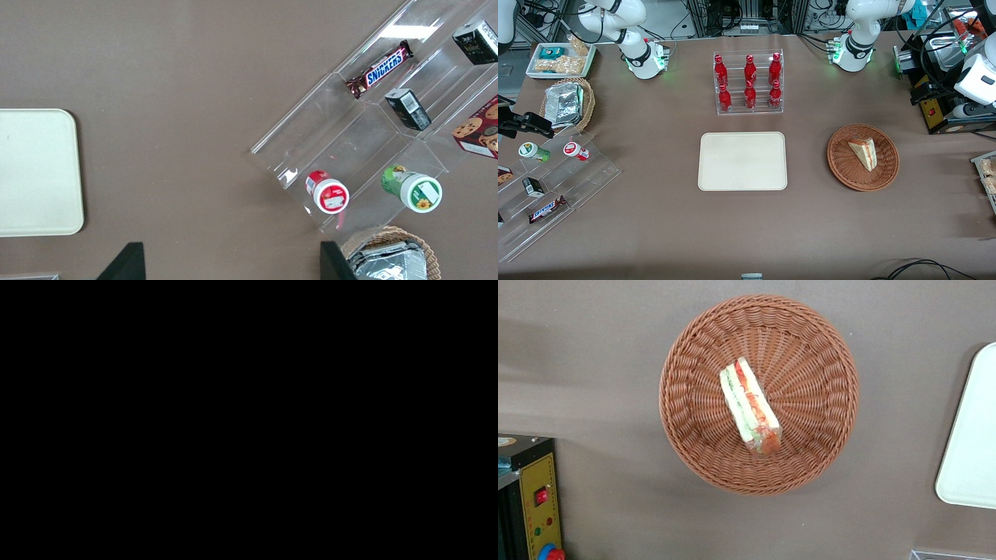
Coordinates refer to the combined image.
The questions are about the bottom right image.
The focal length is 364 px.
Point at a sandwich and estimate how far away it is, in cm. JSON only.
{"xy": [749, 405], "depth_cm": 48.7}
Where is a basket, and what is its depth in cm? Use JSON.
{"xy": [820, 344], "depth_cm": 52.7}
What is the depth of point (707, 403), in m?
0.582
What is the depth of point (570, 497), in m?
0.655
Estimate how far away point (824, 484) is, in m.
0.624
